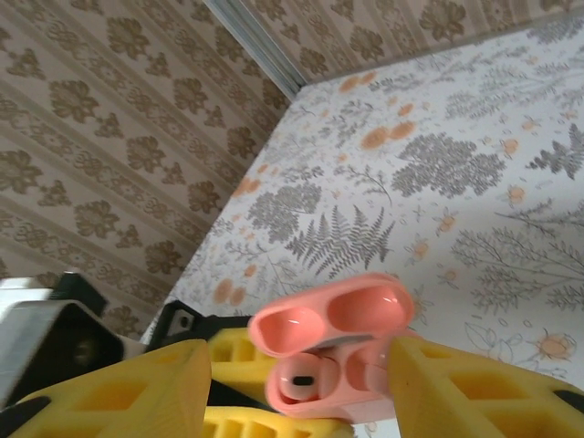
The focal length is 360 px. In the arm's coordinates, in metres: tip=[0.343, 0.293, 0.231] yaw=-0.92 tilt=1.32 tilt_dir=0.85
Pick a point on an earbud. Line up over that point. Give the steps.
Earbud: at (307, 376)
Where the gripper would land: (369, 393)
Gap right in the image: about -0.019 m
Gap up in the image: about 0.008 m
Image right, in the arm's axes = (cos(yaw), sin(yaw)) = (cos(-0.92), sin(-0.92)) = (0.606, -0.796)
Image up, in the arm's axes = (-sin(yaw), cos(yaw)) = (0.796, 0.606)
Move = gap right * image right + gap up * image up = -0.019 * (0.606, -0.796) + 0.008 * (0.796, 0.606) = (-0.005, 0.020) m
Target = tip + move = (0.343, 0.293) + (-0.005, 0.020) = (0.338, 0.313) m
Length of the move = sqrt((-0.005)^2 + 0.020^2) = 0.021 m
Lined up to begin with (within 0.02 m)? 0.021 >= 0.02, so no
